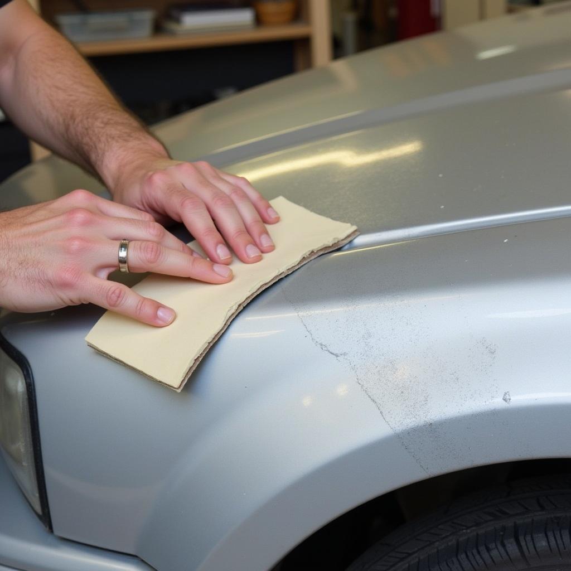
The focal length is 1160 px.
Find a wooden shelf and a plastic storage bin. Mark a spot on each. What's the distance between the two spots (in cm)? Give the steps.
Wooden shelf: pixel (196, 40), depth ≈ 383.8 cm
Plastic storage bin: pixel (107, 24), depth ≈ 382.7 cm
Gap across the image ≈ 29.9 cm
Depth gap = 383.8 - 382.7 = 1.1 cm
Distance = sqrt(gap across the image^2 + depth gap^2) = sqrt(29.9^2 + 1.1^2) = 29.9 cm
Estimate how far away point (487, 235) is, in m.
1.392
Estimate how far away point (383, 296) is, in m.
1.335
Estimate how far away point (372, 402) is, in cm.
130.4
